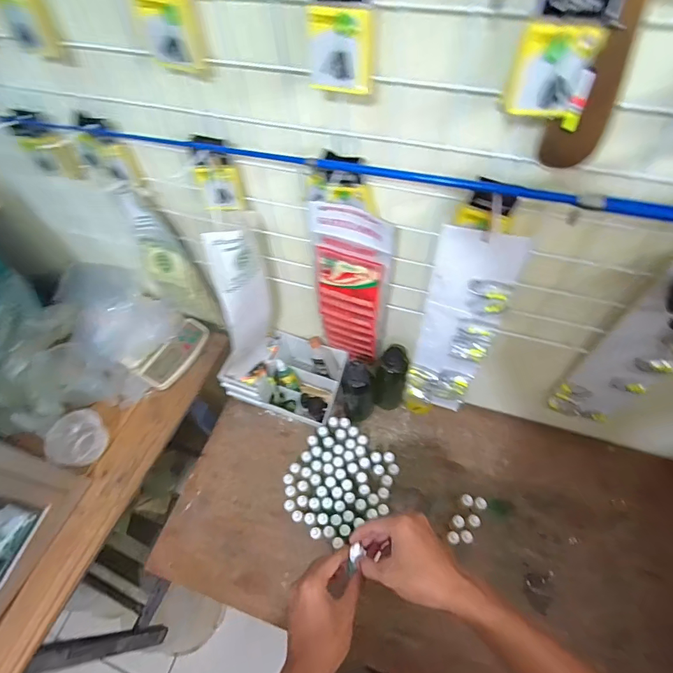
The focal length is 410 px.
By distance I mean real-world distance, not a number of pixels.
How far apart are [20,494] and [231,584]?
0.367 meters

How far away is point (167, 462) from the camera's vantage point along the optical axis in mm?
1186

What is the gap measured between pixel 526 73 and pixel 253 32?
0.253 metres

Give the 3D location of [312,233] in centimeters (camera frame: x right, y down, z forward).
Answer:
(-3.3, -14.1, 56.7)

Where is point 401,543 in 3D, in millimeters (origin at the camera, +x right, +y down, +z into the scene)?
(75, 240, 477)

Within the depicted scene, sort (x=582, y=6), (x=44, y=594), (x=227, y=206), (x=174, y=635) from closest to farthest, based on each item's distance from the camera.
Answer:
(x=582, y=6) → (x=227, y=206) → (x=44, y=594) → (x=174, y=635)

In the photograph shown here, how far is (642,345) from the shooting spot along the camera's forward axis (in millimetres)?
541

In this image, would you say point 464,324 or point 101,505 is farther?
point 101,505

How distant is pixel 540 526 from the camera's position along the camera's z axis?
747mm

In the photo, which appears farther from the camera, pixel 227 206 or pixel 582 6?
pixel 227 206

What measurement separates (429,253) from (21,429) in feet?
2.629

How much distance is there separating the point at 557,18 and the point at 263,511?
80.3 centimetres

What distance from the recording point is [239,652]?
1281mm

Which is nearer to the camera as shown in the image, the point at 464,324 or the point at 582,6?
the point at 582,6

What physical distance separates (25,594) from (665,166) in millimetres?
1005

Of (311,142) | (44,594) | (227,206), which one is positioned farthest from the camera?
(44,594)

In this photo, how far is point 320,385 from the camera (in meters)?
0.888

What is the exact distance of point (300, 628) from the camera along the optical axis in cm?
46.4

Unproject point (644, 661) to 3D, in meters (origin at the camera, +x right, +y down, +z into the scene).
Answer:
(0.474, 0.500, 0.635)

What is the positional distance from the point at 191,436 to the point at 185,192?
81.1cm

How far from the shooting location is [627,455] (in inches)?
30.59

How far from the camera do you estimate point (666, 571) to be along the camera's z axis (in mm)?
688

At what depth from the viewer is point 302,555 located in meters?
0.736
